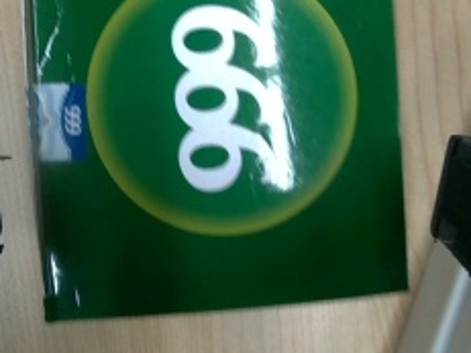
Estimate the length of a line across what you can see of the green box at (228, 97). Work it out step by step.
True size ≈ 7.3 cm
Edge pixels: (31, 108), (396, 88)
Size in the image = sqrt((396 - 31)^2 + (108 - 88)^2) = 366 px
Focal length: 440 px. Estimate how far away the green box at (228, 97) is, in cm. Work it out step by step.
Distance from the camera = focal length * true size / size in the image = 440 * 7.3 / 366 = 8.8 cm
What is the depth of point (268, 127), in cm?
8.8
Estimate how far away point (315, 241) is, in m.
0.09
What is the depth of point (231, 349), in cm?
16.4
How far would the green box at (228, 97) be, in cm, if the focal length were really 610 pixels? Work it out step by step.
Distance from the camera = focal length * true size / size in the image = 610 * 7.3 / 366 = 12.2 cm
